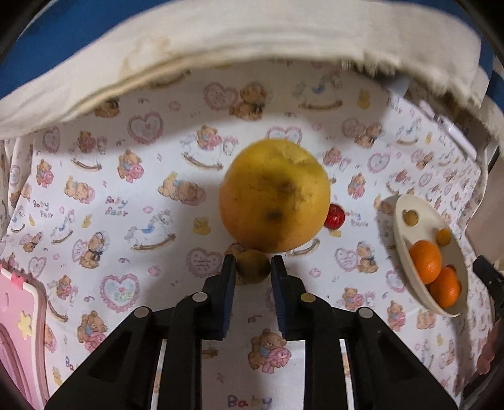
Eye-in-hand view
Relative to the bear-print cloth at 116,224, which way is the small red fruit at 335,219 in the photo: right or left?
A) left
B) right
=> B
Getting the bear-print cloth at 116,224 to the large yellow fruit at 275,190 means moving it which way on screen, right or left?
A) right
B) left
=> A
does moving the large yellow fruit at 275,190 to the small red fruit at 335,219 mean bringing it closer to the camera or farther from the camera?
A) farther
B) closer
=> A
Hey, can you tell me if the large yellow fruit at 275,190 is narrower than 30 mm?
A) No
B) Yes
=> A
